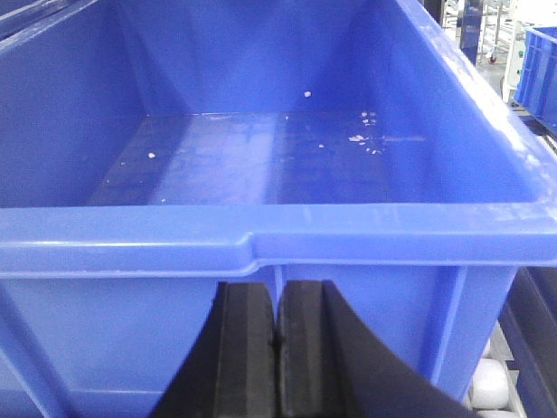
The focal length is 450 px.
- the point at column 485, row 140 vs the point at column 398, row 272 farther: The point at column 485, row 140.
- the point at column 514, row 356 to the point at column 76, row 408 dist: 325 millimeters.
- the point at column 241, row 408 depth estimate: 72 millimeters.
